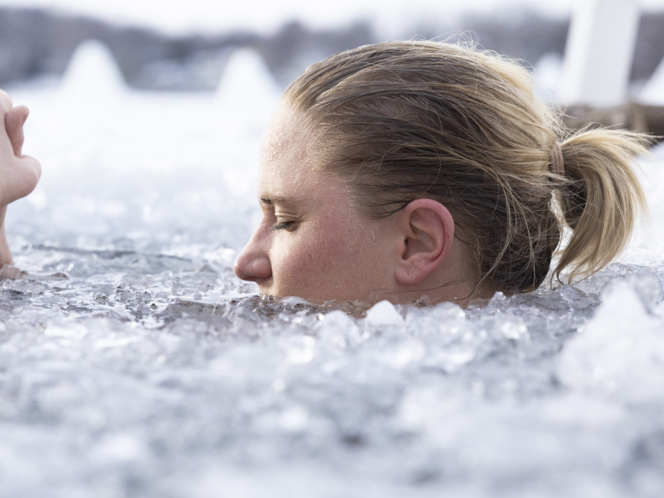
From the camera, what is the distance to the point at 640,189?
1417mm

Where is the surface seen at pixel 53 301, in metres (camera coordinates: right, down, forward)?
(-0.61, 0.11, 1.33)

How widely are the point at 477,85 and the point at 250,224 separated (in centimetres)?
142

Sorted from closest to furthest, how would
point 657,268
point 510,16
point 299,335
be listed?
point 299,335, point 657,268, point 510,16

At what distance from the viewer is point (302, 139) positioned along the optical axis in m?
1.31

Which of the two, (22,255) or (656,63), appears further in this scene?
(656,63)

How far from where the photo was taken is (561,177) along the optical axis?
4.52 ft

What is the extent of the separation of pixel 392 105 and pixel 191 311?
60cm

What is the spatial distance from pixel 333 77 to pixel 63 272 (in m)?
0.97

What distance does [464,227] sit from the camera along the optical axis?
1314mm

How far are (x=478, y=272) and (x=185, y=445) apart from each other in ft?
2.87

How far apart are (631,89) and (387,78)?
10338 mm

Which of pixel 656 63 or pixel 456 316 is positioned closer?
pixel 456 316

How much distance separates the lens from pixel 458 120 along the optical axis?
127 cm

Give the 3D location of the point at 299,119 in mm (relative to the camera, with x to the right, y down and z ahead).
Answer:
(-72, -286, 1328)

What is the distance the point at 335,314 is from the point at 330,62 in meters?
0.65

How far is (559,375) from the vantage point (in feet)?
2.68

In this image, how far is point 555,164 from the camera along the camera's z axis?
139cm

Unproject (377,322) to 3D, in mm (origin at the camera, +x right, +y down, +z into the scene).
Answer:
(77, 125, 1021)

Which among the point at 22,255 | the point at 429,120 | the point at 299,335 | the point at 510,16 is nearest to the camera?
the point at 299,335

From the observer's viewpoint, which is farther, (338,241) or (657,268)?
(657,268)

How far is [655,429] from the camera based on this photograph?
682mm

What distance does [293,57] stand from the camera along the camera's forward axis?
10.8m
